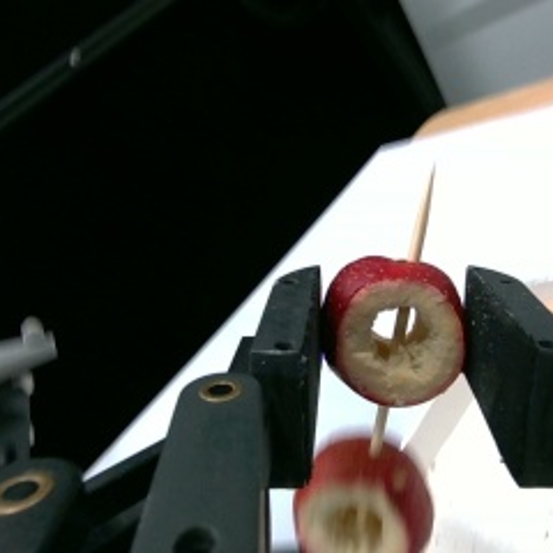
Let's figure out how wide the fruit near (399, 372) is. In centimeters, please.
2.3 centimetres.
